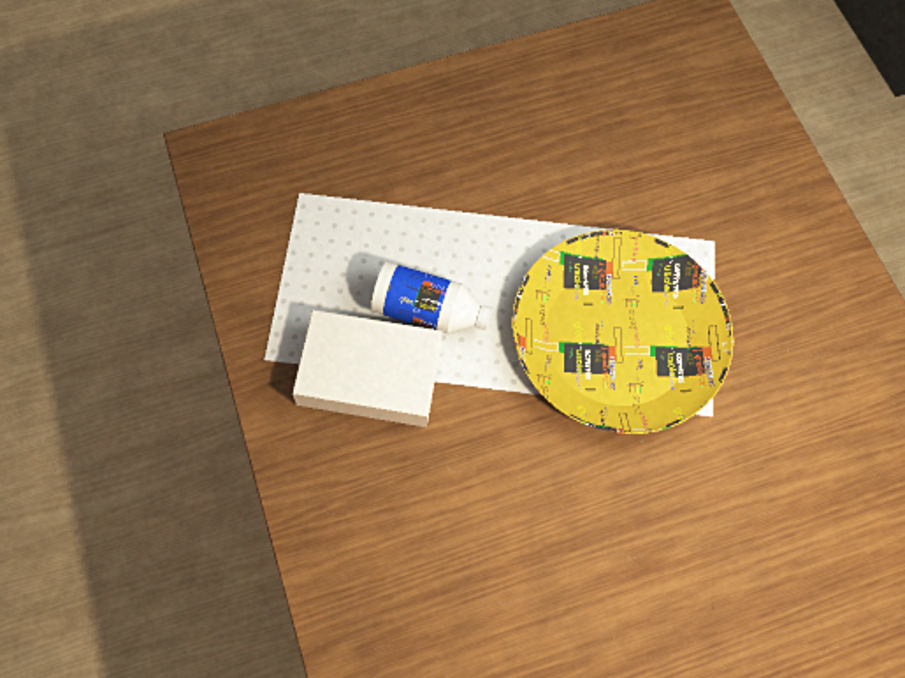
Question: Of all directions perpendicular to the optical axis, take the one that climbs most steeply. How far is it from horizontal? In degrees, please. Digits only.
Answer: 21

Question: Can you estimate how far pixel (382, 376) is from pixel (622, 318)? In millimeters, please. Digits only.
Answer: 311

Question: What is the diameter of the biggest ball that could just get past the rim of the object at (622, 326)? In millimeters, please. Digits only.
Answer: 260

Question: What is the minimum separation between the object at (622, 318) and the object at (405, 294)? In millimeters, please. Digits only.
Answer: 24

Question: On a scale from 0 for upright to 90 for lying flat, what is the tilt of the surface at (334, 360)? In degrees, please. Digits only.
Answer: 90

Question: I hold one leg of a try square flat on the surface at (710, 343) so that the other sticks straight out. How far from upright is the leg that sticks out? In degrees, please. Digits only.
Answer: 36

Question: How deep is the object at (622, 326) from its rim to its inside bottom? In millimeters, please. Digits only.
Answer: 32

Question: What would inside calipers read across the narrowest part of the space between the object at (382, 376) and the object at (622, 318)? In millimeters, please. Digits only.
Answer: 85

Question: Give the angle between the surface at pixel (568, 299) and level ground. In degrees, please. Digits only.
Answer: 1

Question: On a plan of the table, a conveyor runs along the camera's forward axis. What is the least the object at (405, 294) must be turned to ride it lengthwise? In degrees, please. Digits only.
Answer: 78

